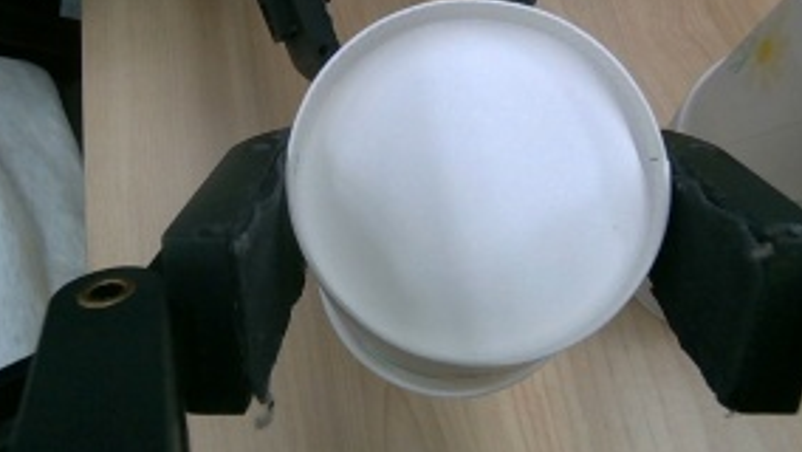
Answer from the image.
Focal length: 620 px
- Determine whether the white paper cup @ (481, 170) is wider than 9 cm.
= No.
